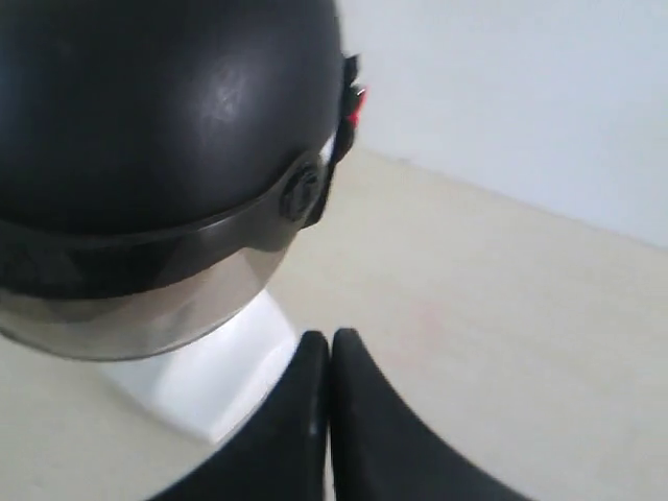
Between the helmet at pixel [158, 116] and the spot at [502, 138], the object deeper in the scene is the spot at [502, 138].
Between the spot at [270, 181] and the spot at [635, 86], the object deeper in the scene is the spot at [635, 86].
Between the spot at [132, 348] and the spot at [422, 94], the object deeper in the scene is the spot at [422, 94].
